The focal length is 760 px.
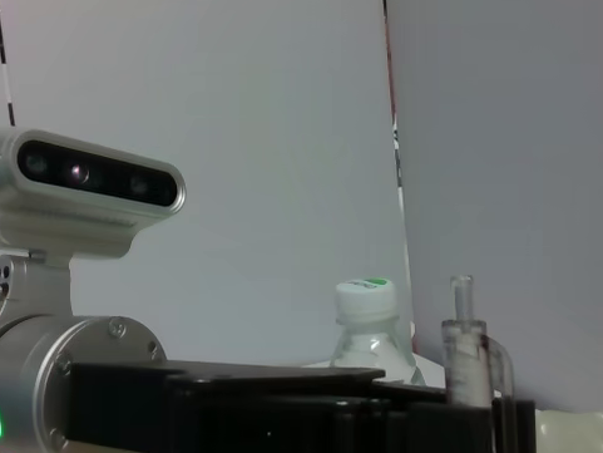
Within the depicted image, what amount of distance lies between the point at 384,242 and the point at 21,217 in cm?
63.4

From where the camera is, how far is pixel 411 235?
33.61 inches

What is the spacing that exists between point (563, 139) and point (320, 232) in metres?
0.309

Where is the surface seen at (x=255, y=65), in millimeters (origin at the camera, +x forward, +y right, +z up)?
(784, -48, 167)

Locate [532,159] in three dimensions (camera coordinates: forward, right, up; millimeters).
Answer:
(637, 192, 56)

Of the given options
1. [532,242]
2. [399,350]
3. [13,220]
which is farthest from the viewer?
[532,242]

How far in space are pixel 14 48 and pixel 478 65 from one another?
1.404 ft

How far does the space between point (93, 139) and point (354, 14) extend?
30.7 centimetres

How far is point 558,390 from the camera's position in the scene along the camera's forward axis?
2.142 feet

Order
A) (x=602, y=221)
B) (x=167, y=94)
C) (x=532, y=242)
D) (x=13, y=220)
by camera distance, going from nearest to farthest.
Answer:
(x=13, y=220), (x=602, y=221), (x=532, y=242), (x=167, y=94)

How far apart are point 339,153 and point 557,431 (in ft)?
1.349

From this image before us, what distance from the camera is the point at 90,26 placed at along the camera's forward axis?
28.55 inches

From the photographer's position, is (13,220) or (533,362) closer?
(13,220)

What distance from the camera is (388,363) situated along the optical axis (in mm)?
390

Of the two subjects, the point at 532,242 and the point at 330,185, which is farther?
the point at 330,185

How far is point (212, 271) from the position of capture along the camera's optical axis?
79.8 centimetres

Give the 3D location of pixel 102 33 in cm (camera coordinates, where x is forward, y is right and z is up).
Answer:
(72.9, -19.3, 18.7)

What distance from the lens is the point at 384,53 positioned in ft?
2.731

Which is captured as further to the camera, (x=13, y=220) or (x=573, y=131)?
(x=573, y=131)

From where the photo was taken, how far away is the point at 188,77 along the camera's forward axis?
2.502 feet

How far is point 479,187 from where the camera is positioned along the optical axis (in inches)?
28.09

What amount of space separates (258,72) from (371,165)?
0.164 meters

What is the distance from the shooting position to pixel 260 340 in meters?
0.827
